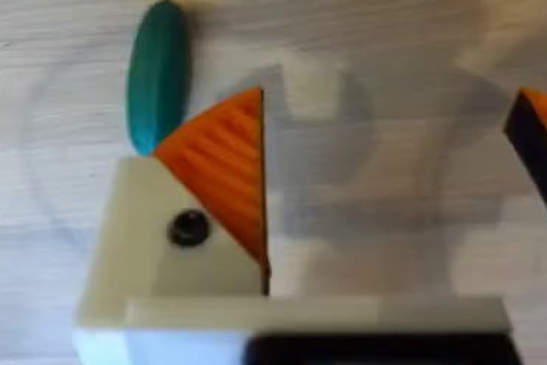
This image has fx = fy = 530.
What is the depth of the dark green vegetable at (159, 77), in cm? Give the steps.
Physical size: about 3.6 cm
Edge pixels: (126, 73), (189, 81)
Size in pixels = sqrt((189 - 126)^2 + (81 - 73)^2) = 64 px
Depth = focal length * physical size / size in pixels = 530 * 3.6 / 64 = 29.8 cm
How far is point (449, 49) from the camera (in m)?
0.321
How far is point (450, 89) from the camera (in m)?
0.320
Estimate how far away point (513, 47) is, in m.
0.318
